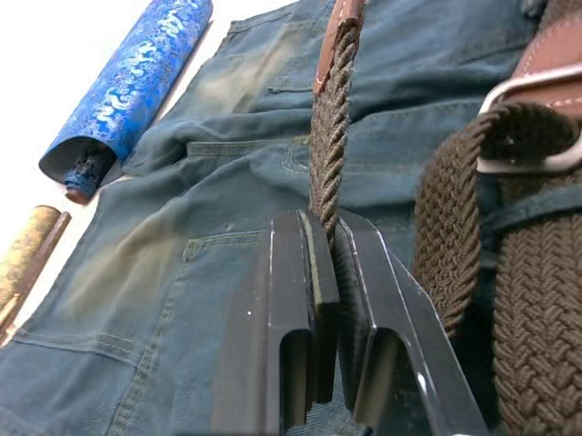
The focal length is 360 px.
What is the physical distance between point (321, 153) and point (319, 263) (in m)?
0.038

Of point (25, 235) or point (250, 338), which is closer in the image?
point (250, 338)

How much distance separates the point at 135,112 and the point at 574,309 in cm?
48.2

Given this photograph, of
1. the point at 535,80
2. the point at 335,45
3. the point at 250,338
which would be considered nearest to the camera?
the point at 250,338

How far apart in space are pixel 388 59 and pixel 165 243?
218mm

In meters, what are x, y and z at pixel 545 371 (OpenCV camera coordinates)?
(0.062, 0.037, 0.085)

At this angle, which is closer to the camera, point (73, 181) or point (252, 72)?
point (252, 72)

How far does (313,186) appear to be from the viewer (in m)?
0.096

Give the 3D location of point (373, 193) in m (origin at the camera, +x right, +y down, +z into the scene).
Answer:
(0.044, -0.012, 0.186)

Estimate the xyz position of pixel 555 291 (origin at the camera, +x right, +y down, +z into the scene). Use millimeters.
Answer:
(73, 20, 97)

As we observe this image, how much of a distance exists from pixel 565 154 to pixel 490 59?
0.102 m

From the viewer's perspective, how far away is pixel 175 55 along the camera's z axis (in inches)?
20.92

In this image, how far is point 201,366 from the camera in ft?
0.644

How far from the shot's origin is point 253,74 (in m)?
0.375

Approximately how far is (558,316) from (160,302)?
22.6 cm

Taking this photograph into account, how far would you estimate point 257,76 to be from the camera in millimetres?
364

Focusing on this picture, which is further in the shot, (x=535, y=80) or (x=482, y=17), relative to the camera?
(x=482, y=17)

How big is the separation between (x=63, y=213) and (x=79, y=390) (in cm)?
32.2

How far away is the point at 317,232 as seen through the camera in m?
0.077

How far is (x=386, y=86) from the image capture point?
0.221 m

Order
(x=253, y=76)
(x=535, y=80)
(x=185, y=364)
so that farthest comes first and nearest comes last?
(x=253, y=76) > (x=185, y=364) > (x=535, y=80)

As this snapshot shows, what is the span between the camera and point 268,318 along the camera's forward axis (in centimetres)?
5.9

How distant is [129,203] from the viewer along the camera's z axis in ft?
1.166
